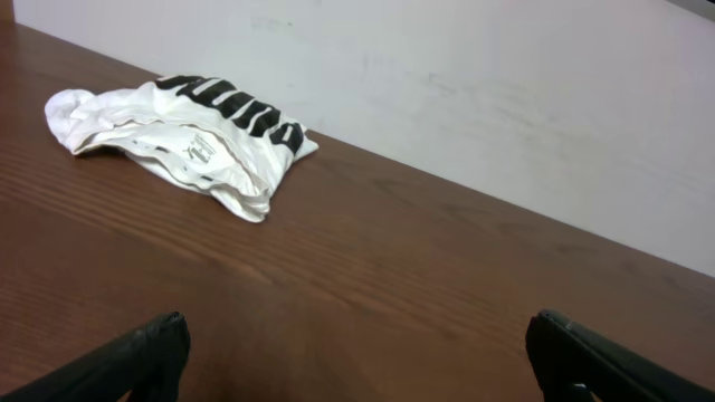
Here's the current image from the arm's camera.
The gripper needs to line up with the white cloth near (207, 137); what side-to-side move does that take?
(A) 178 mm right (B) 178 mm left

B

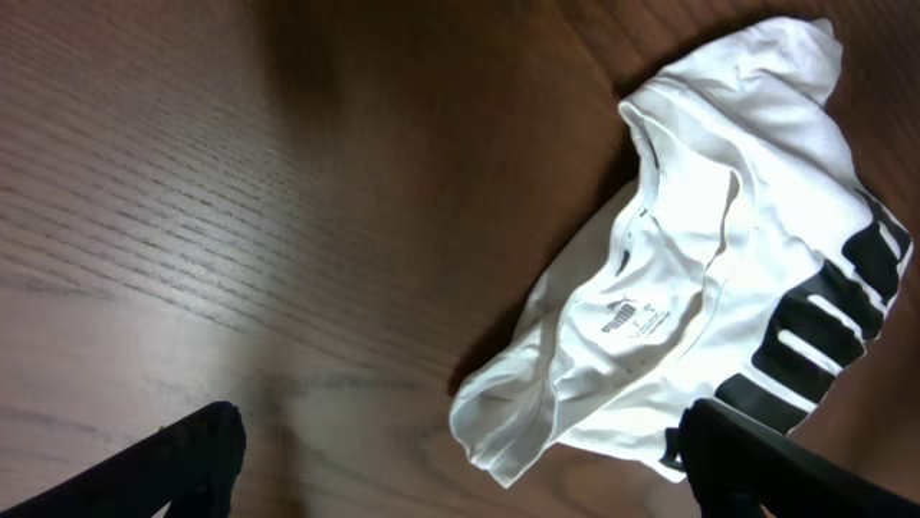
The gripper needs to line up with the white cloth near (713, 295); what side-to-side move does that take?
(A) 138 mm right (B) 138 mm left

A

